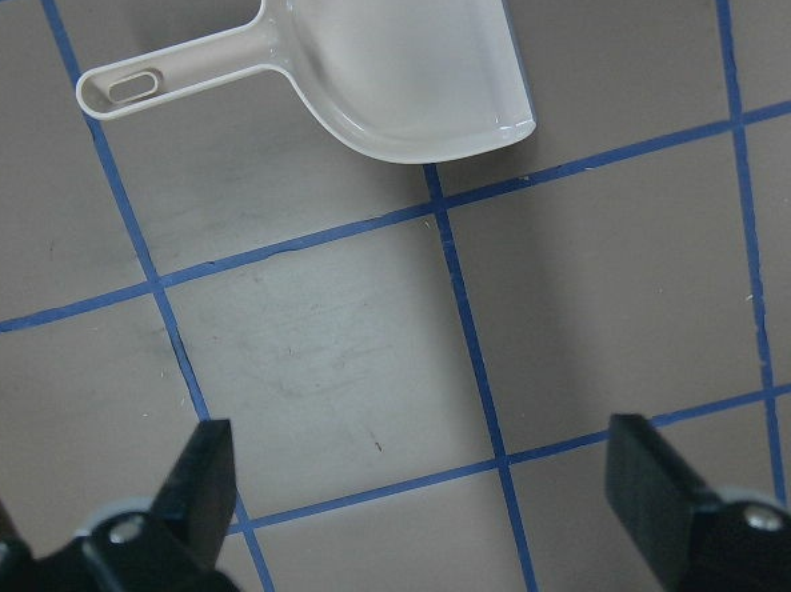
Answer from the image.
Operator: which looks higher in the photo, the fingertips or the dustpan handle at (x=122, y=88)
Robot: the dustpan handle at (x=122, y=88)
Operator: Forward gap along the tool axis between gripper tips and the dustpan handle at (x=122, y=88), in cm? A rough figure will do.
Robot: 25
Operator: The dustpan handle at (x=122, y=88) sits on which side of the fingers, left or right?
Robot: left
